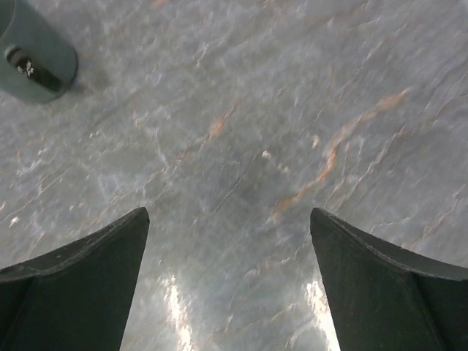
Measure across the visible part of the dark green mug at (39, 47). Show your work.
Real size ≈ 8.8 cm
Edge pixels: (39, 14), (39, 102)
Size in pixels = 102 − 14 = 88 px
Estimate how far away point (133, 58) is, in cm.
31.3
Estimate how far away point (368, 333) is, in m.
0.088
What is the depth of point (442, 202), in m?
0.241
